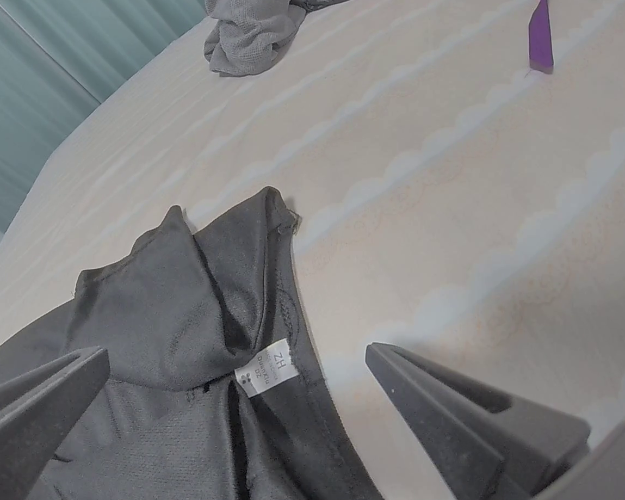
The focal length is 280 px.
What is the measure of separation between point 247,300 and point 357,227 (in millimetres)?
71

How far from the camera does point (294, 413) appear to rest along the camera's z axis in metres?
0.118

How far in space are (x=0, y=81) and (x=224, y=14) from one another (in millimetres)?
1765

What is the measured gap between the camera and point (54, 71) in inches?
35.02

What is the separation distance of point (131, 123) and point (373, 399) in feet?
2.017

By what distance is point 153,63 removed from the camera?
84.6 centimetres

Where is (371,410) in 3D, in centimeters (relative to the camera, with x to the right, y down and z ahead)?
(2.7, 6.6, 11.4)

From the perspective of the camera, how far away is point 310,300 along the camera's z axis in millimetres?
148

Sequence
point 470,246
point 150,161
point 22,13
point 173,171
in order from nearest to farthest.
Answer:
point 470,246
point 173,171
point 150,161
point 22,13

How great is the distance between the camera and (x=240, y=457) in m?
0.109

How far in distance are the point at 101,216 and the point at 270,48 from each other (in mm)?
306

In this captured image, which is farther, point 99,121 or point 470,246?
point 99,121

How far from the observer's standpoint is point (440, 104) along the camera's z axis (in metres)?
0.174

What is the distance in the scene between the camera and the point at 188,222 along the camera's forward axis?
0.703 ft

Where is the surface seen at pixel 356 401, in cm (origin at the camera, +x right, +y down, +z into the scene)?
(2.1, 6.4, 11.8)

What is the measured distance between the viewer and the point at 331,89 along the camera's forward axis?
0.747 ft

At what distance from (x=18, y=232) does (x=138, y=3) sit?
1.226m

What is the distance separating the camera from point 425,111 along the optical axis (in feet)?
0.578

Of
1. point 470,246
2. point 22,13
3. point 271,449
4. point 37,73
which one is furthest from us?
point 37,73

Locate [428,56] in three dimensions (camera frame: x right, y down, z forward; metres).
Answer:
(0.104, -0.150, 0.200)

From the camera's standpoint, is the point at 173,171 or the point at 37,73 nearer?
the point at 173,171

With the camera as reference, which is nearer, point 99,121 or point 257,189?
point 257,189

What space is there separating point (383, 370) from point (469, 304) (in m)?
0.052
